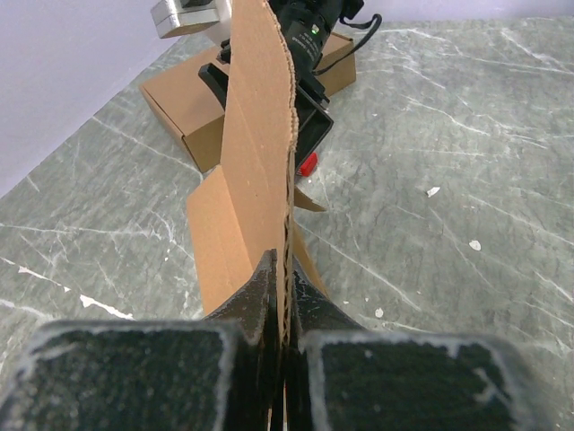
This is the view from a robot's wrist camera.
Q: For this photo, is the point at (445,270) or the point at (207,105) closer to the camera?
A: point at (445,270)
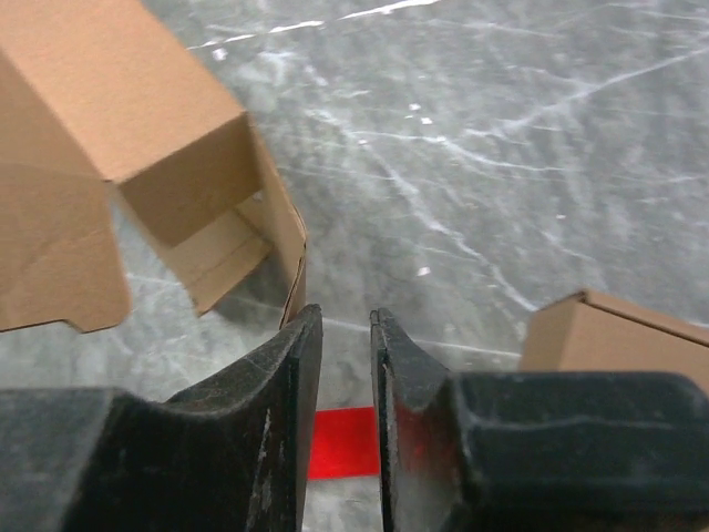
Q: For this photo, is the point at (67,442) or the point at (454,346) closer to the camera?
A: point at (67,442)
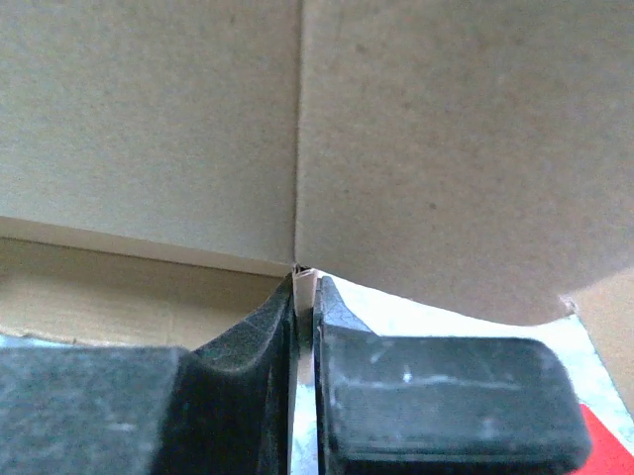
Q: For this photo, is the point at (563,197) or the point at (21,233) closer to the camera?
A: point at (563,197)
